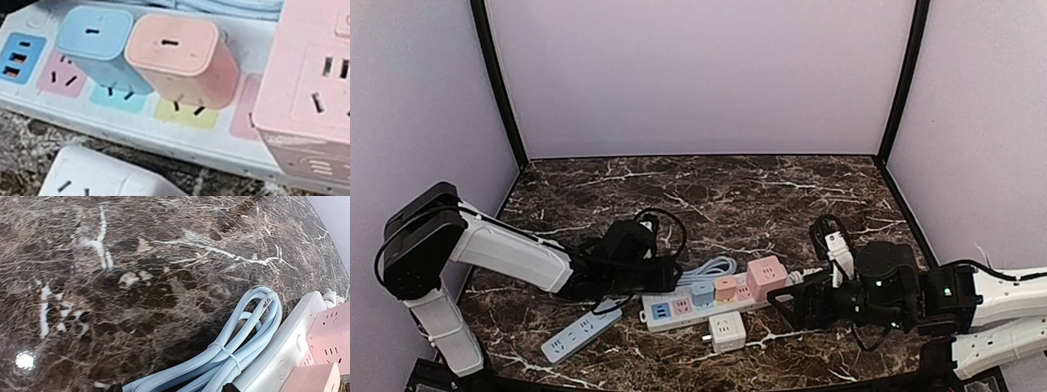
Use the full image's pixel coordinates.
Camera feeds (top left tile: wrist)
Judging by the image, how wide do you think the orange adapter near [181, 60] is?
a) 2 centimeters
b) 5 centimeters
b)
Camera-wise, the blue adapter near [95, 49] or the pink cube near [340, 86], which is closer?
a) the pink cube
b) the blue adapter
a)
